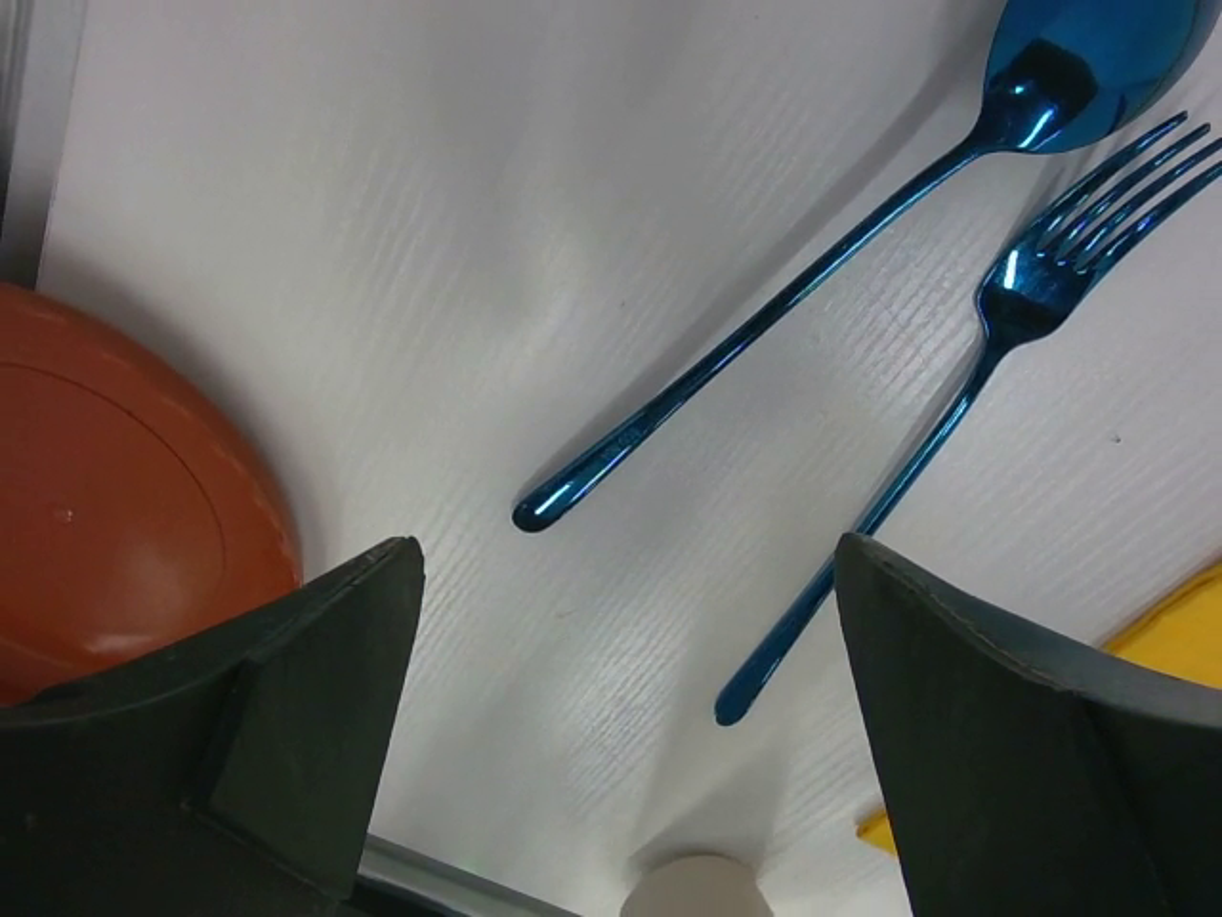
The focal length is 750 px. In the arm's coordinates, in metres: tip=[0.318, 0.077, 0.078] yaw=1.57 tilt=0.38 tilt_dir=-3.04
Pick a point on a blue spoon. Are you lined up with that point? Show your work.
Blue spoon: pixel (802, 287)
Where the gripper would land: (637, 420)
Error right in the picture ≈ 0.040 m
Error up in the picture ≈ 0.038 m
Picture right, in the arm's axes = (cos(yaw), sin(yaw)) = (cos(1.57), sin(1.57)) = (0.001, 1.000)
Picture up, in the arm's axes = (-sin(yaw), cos(yaw)) = (-1.000, 0.001)
Move = error right × picture right + error up × picture up = 0.040 × (0.001, 1.000) + 0.038 × (-1.000, 0.001) = (-0.038, 0.040) m
Target = tip + move = (0.318, 0.077) + (-0.038, 0.040) = (0.280, 0.117) m
Distance to move = √((-0.038)² + 0.040²) = 0.055 m
Lined up (within 0.02 m)? 0.055 ≥ 0.02, so no
